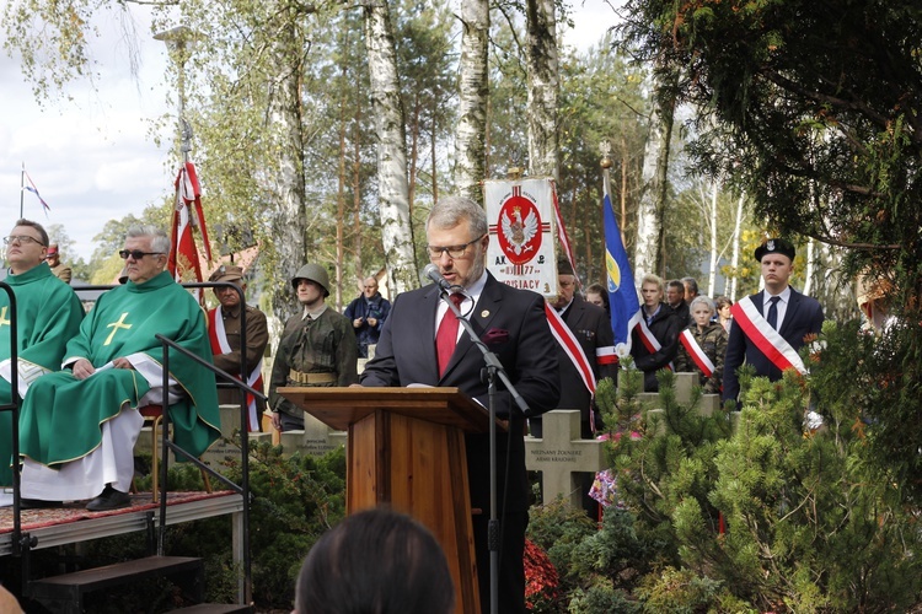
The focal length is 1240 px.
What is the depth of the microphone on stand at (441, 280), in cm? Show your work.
Edge pixels: (426, 265), (456, 292)
True span ≈ 15.7 cm
Span in the image = √((456 − 426)² + (292 − 265)²) = 40 px
Distance = focal length × true span ÷ span in the image = 1240 × 15.7 ÷ 40 = 486.7 cm
